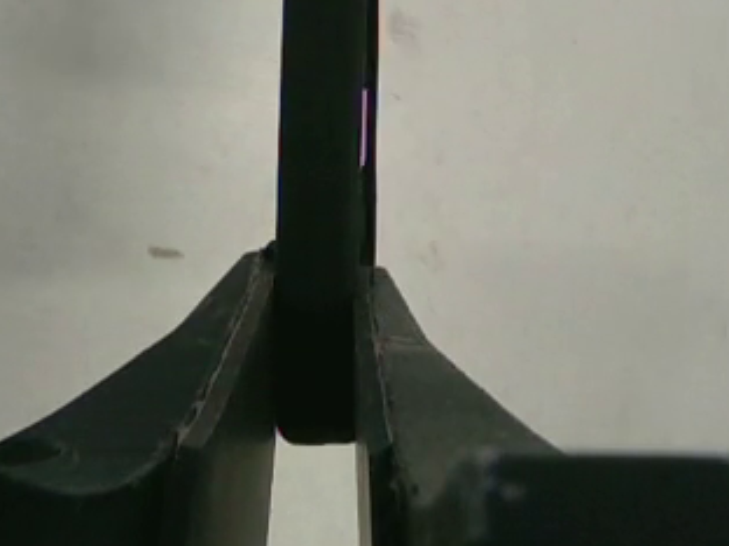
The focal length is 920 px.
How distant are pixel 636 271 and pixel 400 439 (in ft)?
1.43

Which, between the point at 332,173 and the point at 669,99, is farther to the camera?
the point at 669,99

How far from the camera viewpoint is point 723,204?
533 mm

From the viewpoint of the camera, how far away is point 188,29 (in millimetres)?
301

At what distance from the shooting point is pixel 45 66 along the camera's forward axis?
273 millimetres

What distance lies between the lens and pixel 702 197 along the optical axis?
0.52m

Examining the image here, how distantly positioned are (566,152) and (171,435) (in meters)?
0.38

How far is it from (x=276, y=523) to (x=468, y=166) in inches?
6.54

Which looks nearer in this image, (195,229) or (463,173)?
(195,229)

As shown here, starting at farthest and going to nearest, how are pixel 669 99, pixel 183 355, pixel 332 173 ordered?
pixel 669 99 > pixel 332 173 > pixel 183 355

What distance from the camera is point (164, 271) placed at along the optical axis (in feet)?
1.03

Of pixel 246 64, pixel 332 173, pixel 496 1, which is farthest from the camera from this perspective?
pixel 496 1

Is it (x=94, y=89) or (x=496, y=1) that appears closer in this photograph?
(x=94, y=89)

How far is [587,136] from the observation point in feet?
1.46

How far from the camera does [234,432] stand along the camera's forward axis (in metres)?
0.10

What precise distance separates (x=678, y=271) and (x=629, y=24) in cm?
14.7

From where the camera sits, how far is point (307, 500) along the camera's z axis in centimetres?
37.7

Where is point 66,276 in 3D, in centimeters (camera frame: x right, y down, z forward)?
(-9.5, 0.1, 29.3)

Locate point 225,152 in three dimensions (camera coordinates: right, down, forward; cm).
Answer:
(-4.9, -4.2, 32.0)

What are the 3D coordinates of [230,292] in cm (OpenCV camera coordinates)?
(-1.9, 0.3, 12.8)

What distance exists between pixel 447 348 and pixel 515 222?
6.6 centimetres

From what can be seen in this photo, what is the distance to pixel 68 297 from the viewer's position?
295mm

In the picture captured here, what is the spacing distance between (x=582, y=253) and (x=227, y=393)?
0.39m
